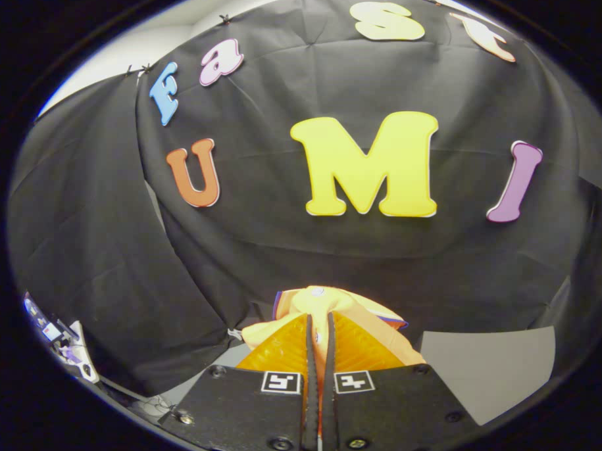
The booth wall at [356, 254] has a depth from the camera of 659 mm.
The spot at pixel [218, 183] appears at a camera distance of 718 mm.
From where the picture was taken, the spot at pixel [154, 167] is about 825 mm away.
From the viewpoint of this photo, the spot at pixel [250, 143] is 581 mm away.
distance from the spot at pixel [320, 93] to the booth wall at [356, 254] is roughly 555 mm
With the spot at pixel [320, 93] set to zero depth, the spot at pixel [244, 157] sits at 190 mm.
